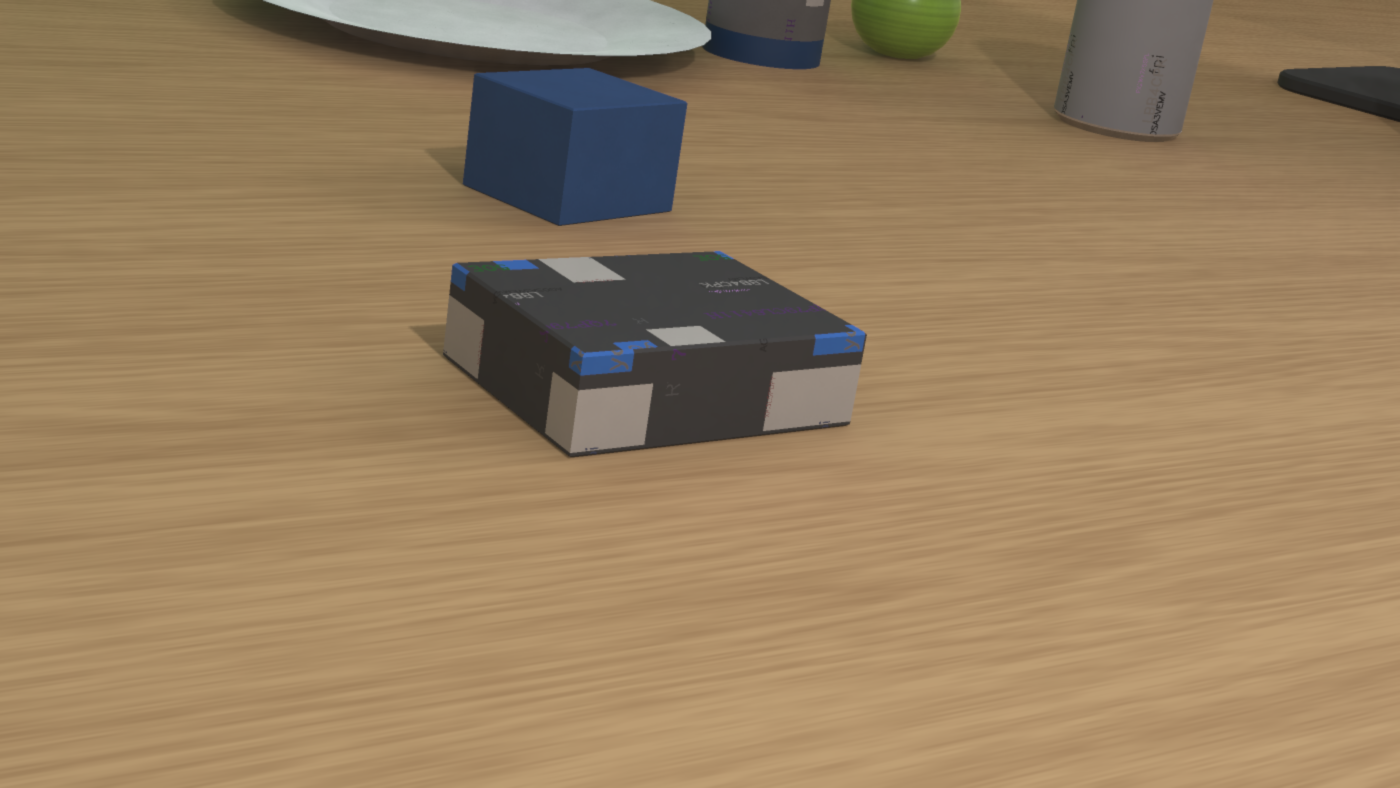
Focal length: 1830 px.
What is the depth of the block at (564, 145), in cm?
64.2
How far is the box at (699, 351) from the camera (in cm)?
48.0
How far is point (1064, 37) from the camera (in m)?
1.23
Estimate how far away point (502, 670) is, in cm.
34.0
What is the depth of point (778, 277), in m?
0.60
